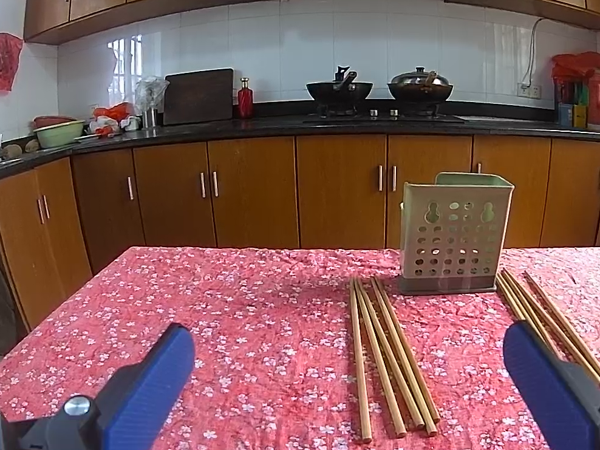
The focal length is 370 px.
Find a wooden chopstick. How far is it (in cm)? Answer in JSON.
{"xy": [353, 297], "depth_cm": 44.9}
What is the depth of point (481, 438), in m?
0.24
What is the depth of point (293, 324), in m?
0.40
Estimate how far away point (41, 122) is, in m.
1.59
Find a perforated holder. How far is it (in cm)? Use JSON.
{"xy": [454, 220], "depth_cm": 42.9}
